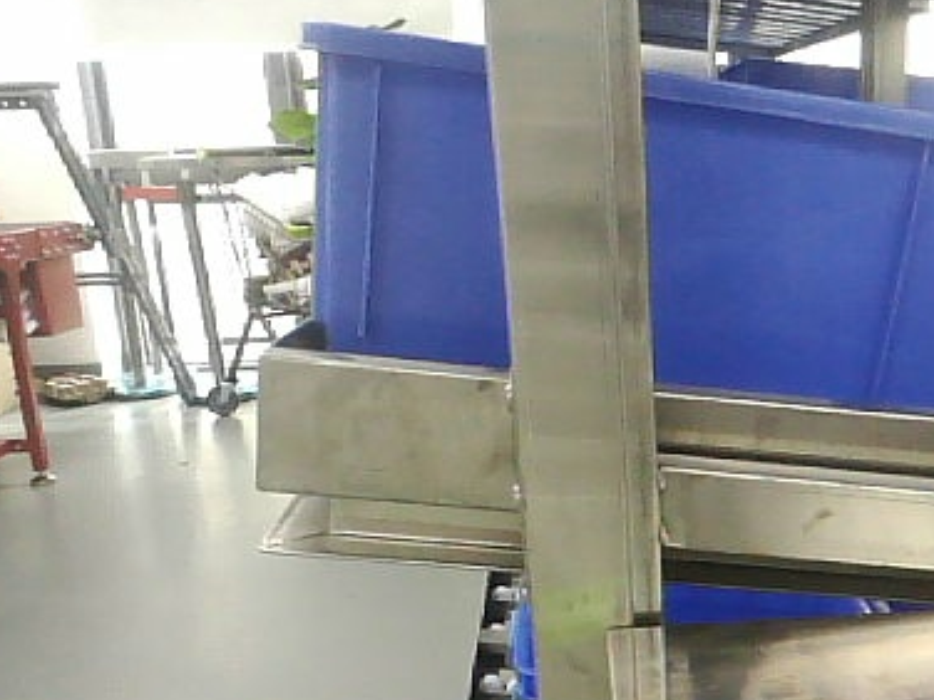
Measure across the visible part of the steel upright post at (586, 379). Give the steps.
Physical size ≈ 6.1 cm
Edge pixels: (513, 383), (652, 377)
Size in pixels = √((652 − 513)² + (383 − 377)²) = 139 px
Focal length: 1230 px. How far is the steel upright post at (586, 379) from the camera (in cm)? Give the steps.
Distance = focal length × physical size ÷ size in pixels = 1230 × 6.1 ÷ 139 = 54.0 cm
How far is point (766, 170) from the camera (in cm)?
64.6
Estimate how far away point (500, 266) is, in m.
0.635
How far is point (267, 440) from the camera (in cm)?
60.8
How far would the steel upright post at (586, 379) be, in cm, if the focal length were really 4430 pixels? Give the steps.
Distance = focal length × physical size ÷ size in pixels = 4430 × 6.1 ÷ 139 = 194.4 cm
